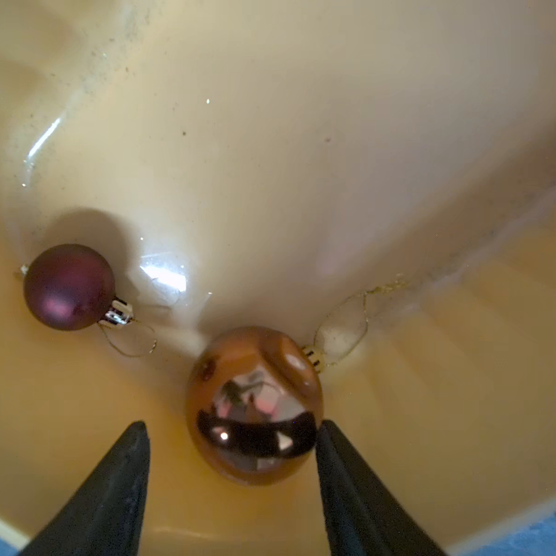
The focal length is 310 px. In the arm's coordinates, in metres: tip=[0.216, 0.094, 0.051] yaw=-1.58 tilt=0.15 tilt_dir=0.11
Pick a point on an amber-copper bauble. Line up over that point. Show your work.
Amber-copper bauble: at (255, 388)
Going straight down, the gripper lands at: (236, 447)
Gap right in the image: about 0.006 m
Gap up in the image: about 0.019 m
Image right, in the arm's axes = (cos(yaw), sin(yaw)) = (cos(-1.58), sin(-1.58)) = (-0.009, -1.000)
Image up, in the arm's axes = (-sin(yaw), cos(yaw)) = (1.000, -0.009)
Move = gap right * image right + gap up * image up = 0.006 * (-0.009, -1.000) + 0.019 * (1.000, -0.009) = (0.019, -0.006) m
Goal = tip + move = (0.216, 0.094) + (0.019, -0.006) = (0.235, 0.088) m
Length of the move = sqrt(0.019^2 + (-0.006)^2) = 0.01992 m
Lined up to begin with (within 0.02 m)? 0.01992 < 0.02, so yes
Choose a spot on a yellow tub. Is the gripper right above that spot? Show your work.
Yellow tub: at (295, 153)
Going straight down, the gripper lands at: (236, 447)
Gap right in the image: about 0.018 m
Gap up in the image: about 0.080 m
Image right, in the arm's axes = (cos(yaw), sin(yaw)) = (cos(-1.58), sin(-1.58)) = (-0.009, -1.000)
Image up, in the arm's axes = (-sin(yaw), cos(yaw)) = (1.000, -0.009)
Move = gap right * image right + gap up * image up = 0.018 * (-0.009, -1.000) + 0.080 * (1.000, -0.009) = (0.080, -0.019) m
Goal = tip + move = (0.216, 0.094) + (0.080, -0.019) = (0.296, 0.075) m
Length of the move = sqrt(0.080^2 + (-0.019)^2) = 0.082 m
Lined up (within 0.02 m)? 0.082 >= 0.02, so no
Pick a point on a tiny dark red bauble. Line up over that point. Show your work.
Tiny dark red bauble: at (70, 279)
Going straight down, the gripper lands at: (236, 447)
Gap right in the image: about -0.060 m
Gap up in the image: about 0.040 m
Image right, in the arm's axes = (cos(yaw), sin(yaw)) = (cos(-1.58), sin(-1.58)) = (-0.009, -1.000)
Image up, in the arm's axes = (-sin(yaw), cos(yaw)) = (1.000, -0.009)
Move = gap right * image right + gap up * image up = -0.060 * (-0.009, -1.000) + 0.040 * (1.000, -0.009) = (0.041, 0.060) m
Goal = tip + move = (0.216, 0.094) + (0.041, 0.060) = (0.257, 0.154) m
Length of the move = sqrt(0.041^2 + 0.060^2) = 0.073 m
Lined up to begin with (within 0.02 m)? 0.073 >= 0.02, so no
